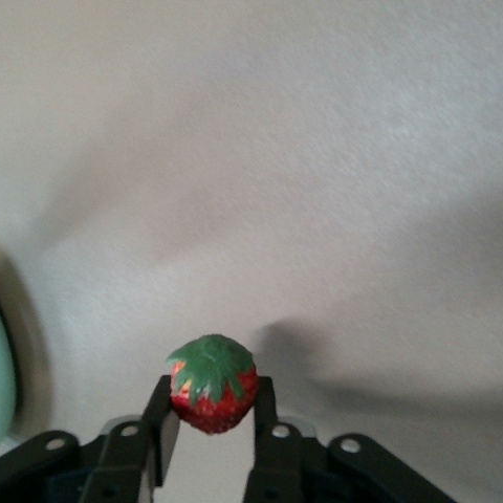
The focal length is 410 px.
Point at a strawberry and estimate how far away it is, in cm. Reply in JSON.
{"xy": [215, 379], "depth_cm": 13.2}
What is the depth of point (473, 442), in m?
0.128
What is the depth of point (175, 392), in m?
0.138
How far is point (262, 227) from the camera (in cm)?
16.3
